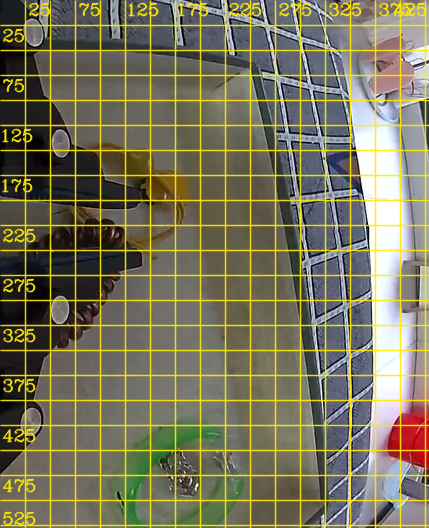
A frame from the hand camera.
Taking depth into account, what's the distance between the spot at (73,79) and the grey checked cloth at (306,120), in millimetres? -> around 170mm
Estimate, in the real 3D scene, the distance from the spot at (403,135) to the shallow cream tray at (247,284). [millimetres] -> around 1840mm
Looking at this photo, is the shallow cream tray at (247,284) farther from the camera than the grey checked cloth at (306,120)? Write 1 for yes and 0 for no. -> 0
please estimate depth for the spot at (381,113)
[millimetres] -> around 1451mm
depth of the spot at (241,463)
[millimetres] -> around 201mm
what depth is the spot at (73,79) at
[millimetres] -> around 134mm
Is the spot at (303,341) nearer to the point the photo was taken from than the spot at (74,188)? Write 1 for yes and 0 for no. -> 0
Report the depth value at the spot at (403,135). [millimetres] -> around 1616mm
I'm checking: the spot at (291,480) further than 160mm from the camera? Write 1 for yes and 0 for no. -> 1
